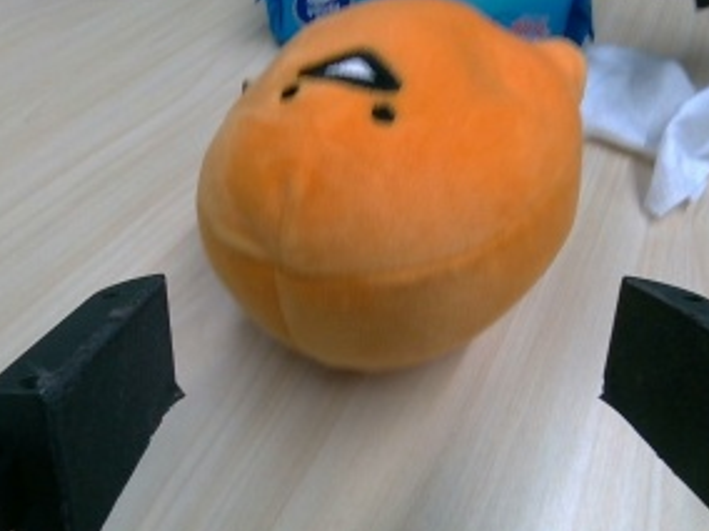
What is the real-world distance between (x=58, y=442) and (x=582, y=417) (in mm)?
182

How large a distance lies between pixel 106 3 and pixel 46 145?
0.551 feet

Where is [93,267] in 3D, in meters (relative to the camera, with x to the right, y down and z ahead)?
(-0.111, 0.001, 0.228)

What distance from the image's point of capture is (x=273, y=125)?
133mm

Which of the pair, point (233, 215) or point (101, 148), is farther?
point (101, 148)

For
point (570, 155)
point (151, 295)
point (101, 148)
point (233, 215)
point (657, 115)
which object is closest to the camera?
point (151, 295)

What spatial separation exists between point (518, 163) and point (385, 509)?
0.372 ft

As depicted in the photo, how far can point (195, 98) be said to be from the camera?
0.315 metres

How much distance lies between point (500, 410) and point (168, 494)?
0.117 m

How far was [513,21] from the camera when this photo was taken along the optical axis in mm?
336

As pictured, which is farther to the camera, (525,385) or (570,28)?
(570,28)

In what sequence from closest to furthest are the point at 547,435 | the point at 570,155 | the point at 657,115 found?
the point at 570,155
the point at 547,435
the point at 657,115

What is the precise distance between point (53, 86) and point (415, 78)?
0.270 m

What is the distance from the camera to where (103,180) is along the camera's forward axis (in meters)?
0.264

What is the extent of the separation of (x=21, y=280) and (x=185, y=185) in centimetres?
8.4

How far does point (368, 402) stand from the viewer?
196 mm

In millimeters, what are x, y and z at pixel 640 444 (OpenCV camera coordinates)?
(100, 63, 191)

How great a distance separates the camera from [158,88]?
32.0 centimetres

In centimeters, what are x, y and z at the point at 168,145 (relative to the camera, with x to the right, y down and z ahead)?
(-9.9, -6.4, 28.5)

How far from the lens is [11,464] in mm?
61

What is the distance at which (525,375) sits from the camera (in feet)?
0.680

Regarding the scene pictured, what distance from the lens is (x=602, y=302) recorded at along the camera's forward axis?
232 mm

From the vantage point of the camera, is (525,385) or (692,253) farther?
(692,253)
